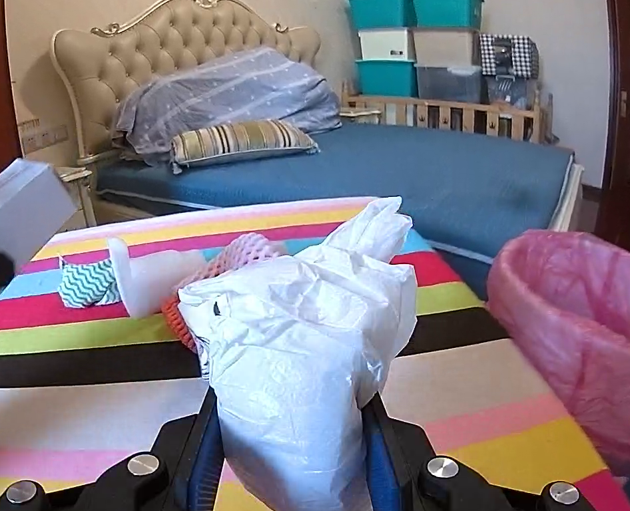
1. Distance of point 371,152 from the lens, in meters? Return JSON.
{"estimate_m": 1.602}
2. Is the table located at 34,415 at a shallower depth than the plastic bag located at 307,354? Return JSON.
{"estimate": false}
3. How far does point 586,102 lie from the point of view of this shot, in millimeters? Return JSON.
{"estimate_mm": 3091}
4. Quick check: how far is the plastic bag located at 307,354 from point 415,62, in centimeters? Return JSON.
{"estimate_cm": 372.9}
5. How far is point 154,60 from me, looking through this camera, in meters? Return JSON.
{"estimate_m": 2.045}
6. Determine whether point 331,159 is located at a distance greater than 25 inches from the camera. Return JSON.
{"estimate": true}
